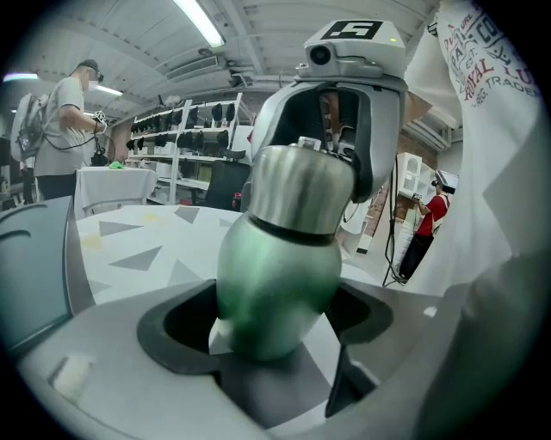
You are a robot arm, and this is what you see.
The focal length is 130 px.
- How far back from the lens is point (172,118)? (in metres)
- 1.564 metres.
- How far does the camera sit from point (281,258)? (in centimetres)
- 6.8 centimetres.
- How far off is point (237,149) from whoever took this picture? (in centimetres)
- 159.4 centimetres.
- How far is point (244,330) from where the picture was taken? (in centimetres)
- 7.6 centimetres.
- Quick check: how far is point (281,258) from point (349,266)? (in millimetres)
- 238 millimetres.
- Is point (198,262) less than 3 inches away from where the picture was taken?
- No.
